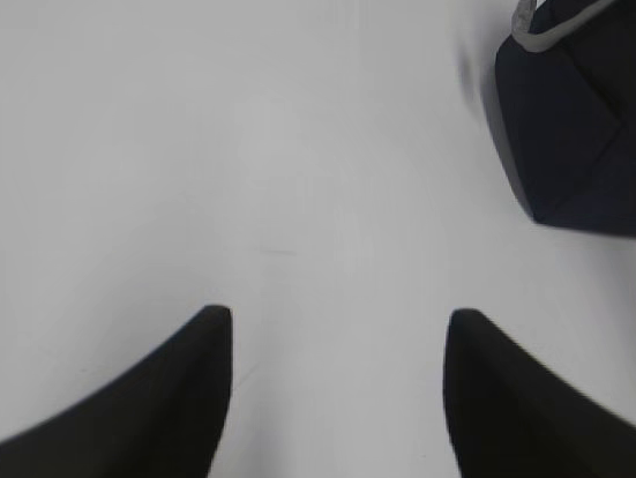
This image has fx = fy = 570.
**Which one is less deep in the scene, the spot at (25, 424) or the spot at (174, 88)?
1. the spot at (25, 424) 2. the spot at (174, 88)**
1.

**What is the true 3D distance from the spot at (360, 99) to the spot at (304, 375)?
1. 29 cm 2. 64 cm 3. 44 cm 4. 20 cm**
1.

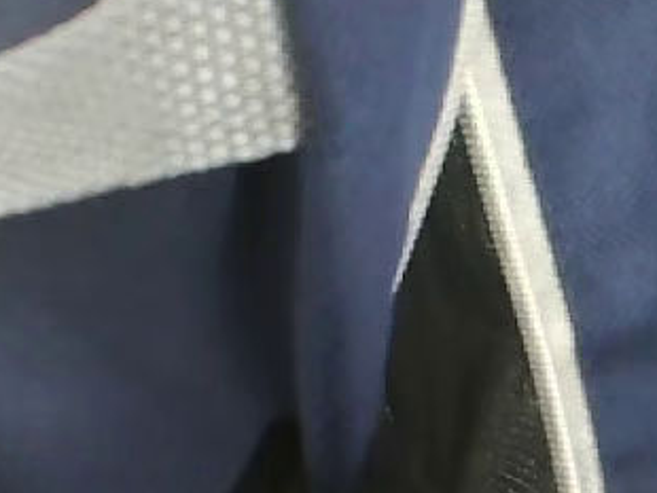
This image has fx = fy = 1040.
**Which one is less deep in the scene, the spot at (287, 113) or the spot at (249, 430)?
1. the spot at (249, 430) 2. the spot at (287, 113)**
2.

**What is the true 3D distance from the spot at (287, 113) to the spot at (287, 477)?
1. 4 cm 2. 2 cm 3. 1 cm 4. 6 cm**
1.

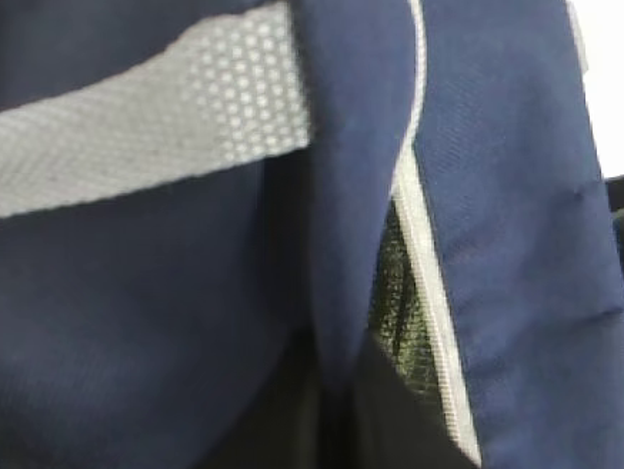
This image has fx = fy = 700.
**What is the true 3D distance from the spot at (381, 361) to the spot at (309, 405)?**
2 cm

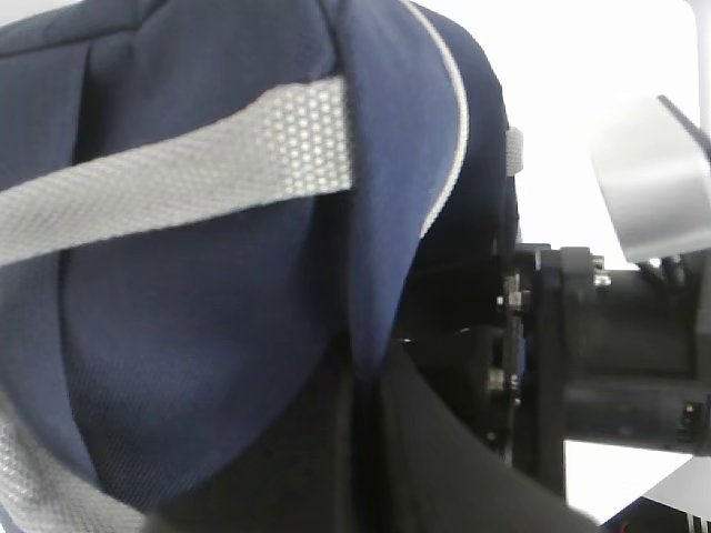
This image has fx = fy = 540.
**What is the true 3D distance from the spot at (278, 480) to the spot at (433, 420)?
1. 5 cm 2. 10 cm 3. 18 cm 4. 3 cm**
4.

